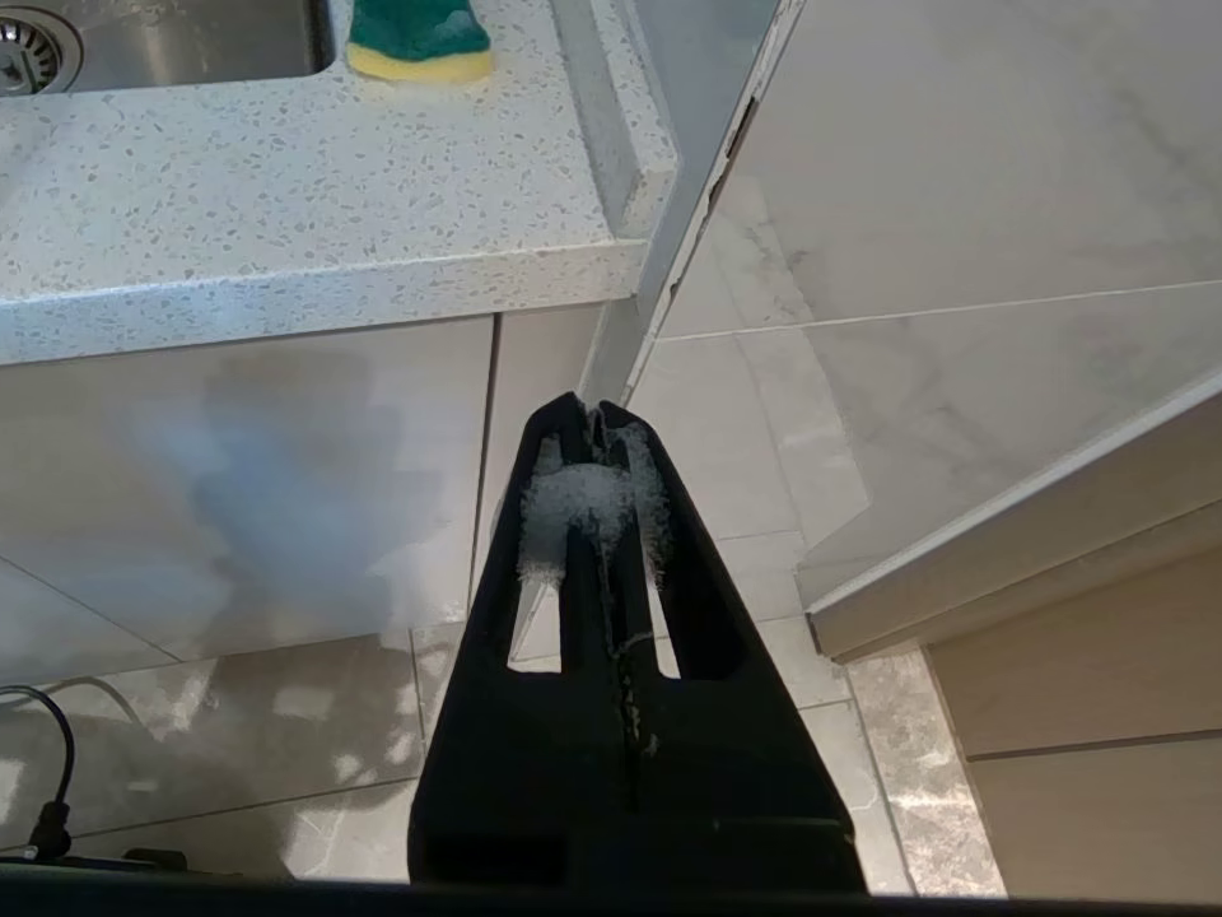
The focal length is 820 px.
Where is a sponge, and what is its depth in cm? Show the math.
Location: (420, 42)
Opposite edges: (349, 42), (489, 42)
Span in the image = 489 - 349 = 140 px
Physical span ~ 5.4 cm
Depth = focal length * physical span / span in the image = 820 * 5.4 / 140 = 31.6 cm
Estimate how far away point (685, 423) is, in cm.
43.0
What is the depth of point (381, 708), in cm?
96.6
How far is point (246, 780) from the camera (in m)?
0.930
